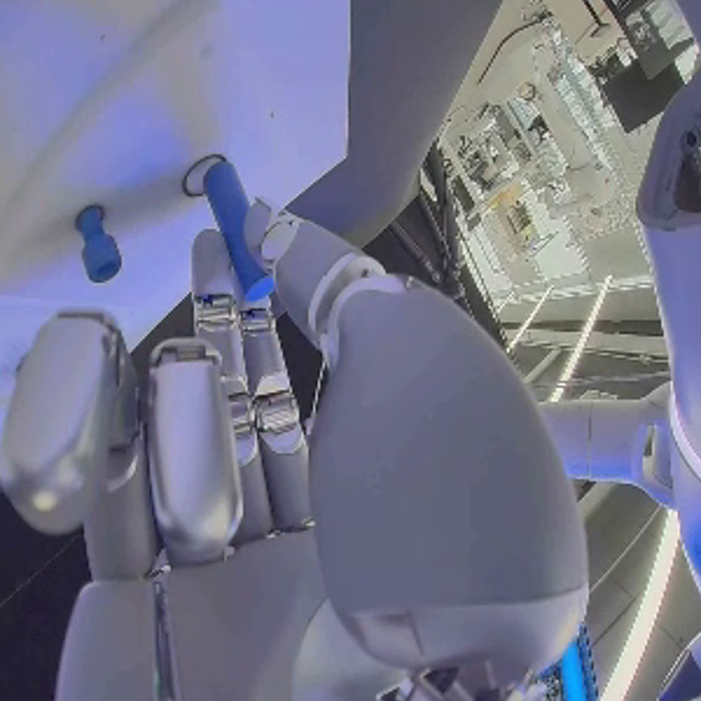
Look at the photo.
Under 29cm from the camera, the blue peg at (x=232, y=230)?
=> yes
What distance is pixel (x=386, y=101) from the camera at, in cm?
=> It's about 19.0cm away.
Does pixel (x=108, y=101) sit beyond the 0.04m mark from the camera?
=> yes
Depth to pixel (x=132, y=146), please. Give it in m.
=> I'd say 0.080m.
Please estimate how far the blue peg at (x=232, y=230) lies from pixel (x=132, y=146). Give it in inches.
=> Looks like 1.9in.
